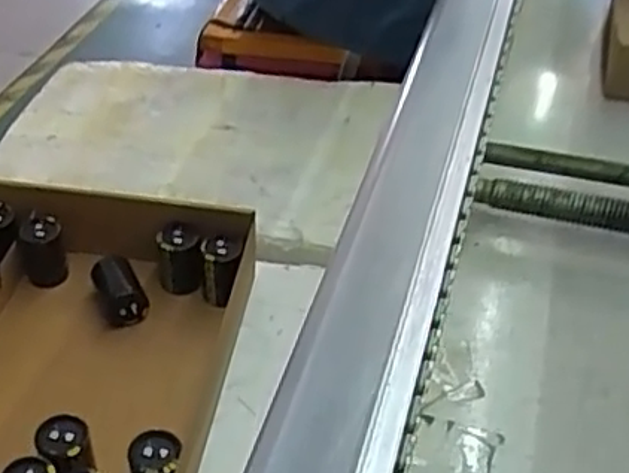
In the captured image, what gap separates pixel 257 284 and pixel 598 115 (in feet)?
1.008

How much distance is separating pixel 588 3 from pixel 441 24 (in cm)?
37.6

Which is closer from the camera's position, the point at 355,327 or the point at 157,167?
the point at 355,327

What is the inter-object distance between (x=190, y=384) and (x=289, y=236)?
0.197 metres

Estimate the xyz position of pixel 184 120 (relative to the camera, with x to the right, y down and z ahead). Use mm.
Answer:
(-143, -127, 910)

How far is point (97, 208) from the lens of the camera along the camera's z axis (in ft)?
2.316

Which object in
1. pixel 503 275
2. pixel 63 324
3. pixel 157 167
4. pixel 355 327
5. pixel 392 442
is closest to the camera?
pixel 392 442

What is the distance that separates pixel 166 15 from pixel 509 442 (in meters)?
2.383

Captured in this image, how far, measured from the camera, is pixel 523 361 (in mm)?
497

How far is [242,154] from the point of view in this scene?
2.817 ft

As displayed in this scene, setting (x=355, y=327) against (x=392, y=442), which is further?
(x=355, y=327)

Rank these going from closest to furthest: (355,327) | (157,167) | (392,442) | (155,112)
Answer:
(392,442) < (355,327) < (157,167) < (155,112)

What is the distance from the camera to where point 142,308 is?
0.667 m

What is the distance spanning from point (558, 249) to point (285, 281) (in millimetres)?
236

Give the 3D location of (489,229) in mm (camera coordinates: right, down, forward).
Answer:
(115, -5, 592)

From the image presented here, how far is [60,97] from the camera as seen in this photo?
95.5 centimetres

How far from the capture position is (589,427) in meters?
0.461

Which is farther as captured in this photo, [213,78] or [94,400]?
[213,78]

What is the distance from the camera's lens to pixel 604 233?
58.6 cm

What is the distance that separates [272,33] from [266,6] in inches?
1.77

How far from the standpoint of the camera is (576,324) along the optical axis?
534 mm

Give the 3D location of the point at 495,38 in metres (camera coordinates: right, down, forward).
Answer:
(0.108, -0.122, 0.547)

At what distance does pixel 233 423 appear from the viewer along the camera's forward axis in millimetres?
610
